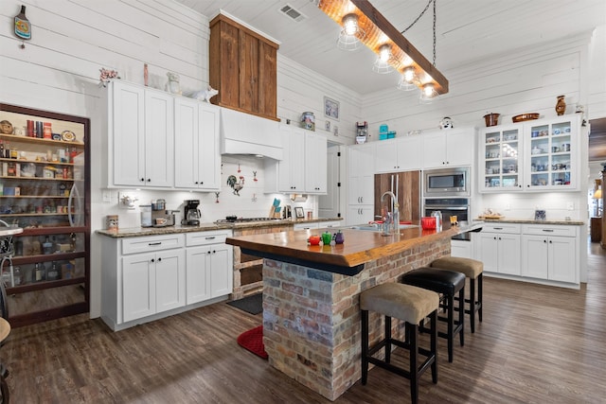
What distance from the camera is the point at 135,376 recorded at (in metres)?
2.25

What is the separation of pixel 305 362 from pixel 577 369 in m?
2.08

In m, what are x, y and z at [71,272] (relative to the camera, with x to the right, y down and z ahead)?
(-2.55, 0.78, 3.36)

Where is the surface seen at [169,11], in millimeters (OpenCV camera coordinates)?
(-1725, -2468, 3955)

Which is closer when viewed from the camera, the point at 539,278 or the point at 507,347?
the point at 507,347

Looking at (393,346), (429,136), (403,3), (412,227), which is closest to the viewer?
(393,346)

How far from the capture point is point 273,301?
232 centimetres

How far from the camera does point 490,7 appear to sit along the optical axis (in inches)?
159

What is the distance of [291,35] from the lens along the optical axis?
4809 mm

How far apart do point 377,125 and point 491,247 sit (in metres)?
3.53

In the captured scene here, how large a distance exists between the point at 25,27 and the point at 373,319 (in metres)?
4.16

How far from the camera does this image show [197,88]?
4.30 m

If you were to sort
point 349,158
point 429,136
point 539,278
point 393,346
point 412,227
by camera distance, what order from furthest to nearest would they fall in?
point 349,158
point 429,136
point 539,278
point 412,227
point 393,346

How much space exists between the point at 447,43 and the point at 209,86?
3840mm

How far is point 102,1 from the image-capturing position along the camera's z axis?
339cm

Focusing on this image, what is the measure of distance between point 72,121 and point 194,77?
1.62 m

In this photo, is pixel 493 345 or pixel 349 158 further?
pixel 349 158

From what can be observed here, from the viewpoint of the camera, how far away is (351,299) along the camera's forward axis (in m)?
2.11

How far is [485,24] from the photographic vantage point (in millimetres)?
4430

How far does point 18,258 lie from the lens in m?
3.04

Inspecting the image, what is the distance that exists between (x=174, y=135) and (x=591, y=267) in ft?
25.3

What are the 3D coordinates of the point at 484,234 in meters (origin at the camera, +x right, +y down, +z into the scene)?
(3.04, 0.54, 5.11)

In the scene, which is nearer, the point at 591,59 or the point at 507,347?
the point at 507,347
